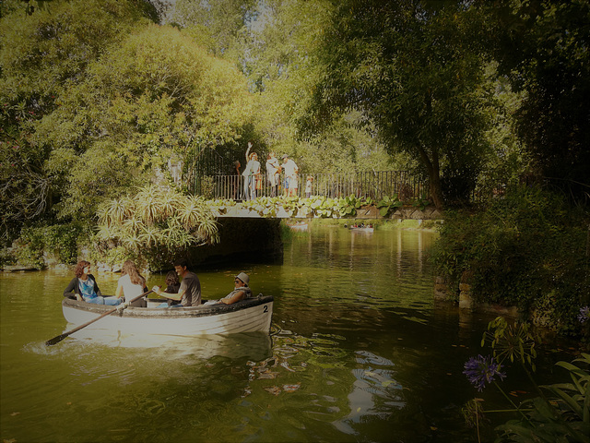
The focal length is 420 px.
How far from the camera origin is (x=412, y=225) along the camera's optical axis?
166 ft

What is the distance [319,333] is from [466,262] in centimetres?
489

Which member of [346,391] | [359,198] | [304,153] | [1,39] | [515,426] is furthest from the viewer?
[304,153]

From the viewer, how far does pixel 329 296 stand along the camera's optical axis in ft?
44.3

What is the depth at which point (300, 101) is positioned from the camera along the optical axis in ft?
51.2

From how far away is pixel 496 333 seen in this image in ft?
11.2

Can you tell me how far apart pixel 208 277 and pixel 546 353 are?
12127 millimetres

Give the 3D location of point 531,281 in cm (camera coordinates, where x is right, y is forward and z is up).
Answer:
(560, 998, -141)

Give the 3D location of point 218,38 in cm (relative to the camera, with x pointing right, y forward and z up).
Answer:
(-657, 3638, 1580)

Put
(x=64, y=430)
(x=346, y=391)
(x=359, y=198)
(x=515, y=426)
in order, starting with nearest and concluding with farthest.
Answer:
(x=515, y=426), (x=64, y=430), (x=346, y=391), (x=359, y=198)

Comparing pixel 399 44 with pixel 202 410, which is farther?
pixel 399 44

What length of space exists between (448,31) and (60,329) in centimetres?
1278

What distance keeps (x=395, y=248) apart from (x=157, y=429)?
24.3 m

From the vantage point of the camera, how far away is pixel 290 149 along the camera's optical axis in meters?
29.1

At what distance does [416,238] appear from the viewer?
3694 centimetres

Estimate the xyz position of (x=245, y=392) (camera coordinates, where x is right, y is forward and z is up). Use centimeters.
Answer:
(-74, 629, -255)

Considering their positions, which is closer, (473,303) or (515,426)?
(515,426)

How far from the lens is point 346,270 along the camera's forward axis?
18.7m

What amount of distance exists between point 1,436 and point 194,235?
12.6 metres

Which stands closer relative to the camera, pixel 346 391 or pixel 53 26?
pixel 346 391

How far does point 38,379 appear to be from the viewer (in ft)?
21.5

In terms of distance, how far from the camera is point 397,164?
2659 centimetres

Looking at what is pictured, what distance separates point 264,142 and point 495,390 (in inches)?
872
